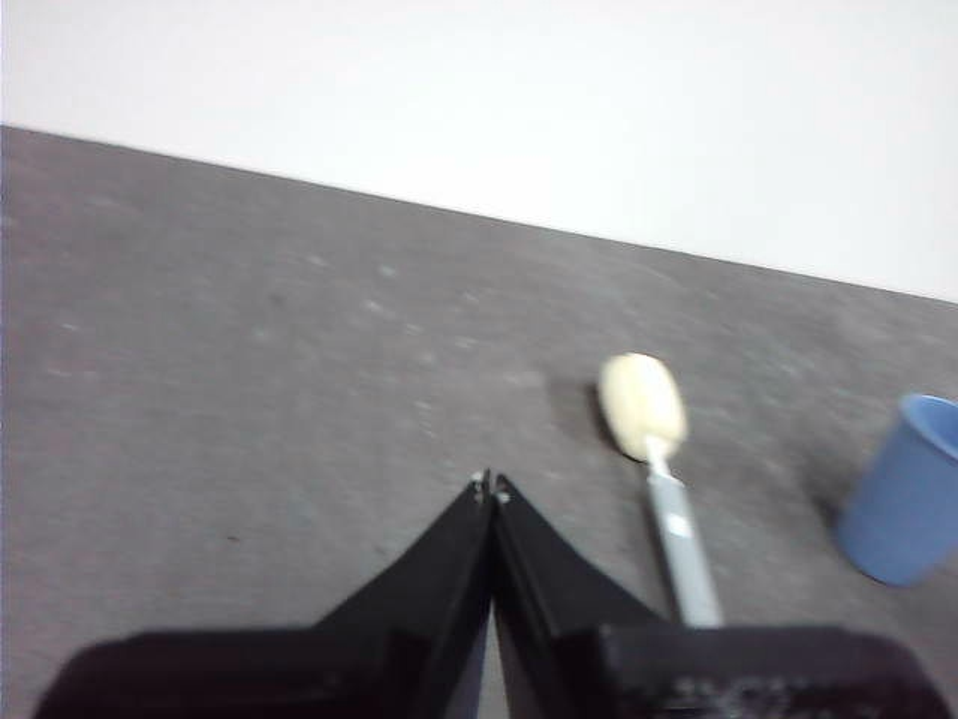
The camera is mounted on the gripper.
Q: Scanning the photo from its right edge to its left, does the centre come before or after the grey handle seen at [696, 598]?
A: After.
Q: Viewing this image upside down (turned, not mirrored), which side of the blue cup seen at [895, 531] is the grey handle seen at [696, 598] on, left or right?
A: Right.
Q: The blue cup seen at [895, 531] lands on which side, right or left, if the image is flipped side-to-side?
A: Left.
